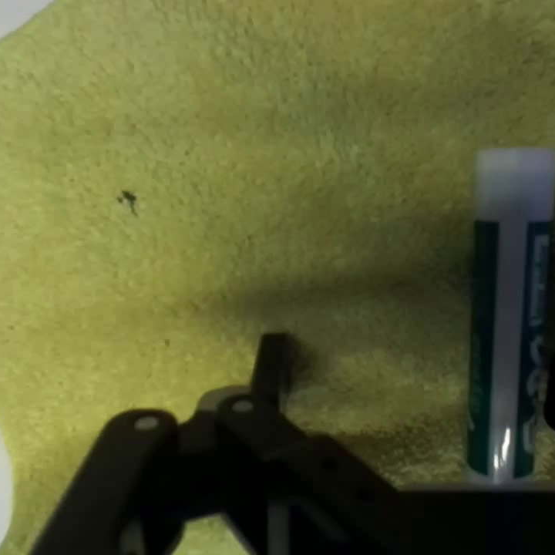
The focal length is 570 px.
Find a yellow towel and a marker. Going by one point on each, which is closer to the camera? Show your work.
Yellow towel: at (170, 186), depth ≈ 15.5 cm
Marker: at (516, 170), depth ≈ 13.0 cm
Depths: 13.0 < 15.5
Closer to the camera: marker
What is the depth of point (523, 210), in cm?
13.1
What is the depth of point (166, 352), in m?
0.166
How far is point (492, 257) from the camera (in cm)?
13.5
